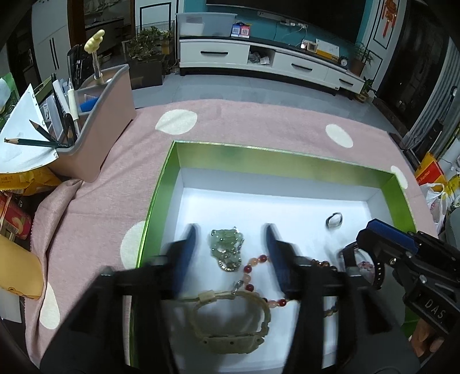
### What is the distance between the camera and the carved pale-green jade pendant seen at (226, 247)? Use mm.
158 mm

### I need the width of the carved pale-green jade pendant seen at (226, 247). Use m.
0.029 m

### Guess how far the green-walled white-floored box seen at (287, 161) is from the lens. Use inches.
6.2 in

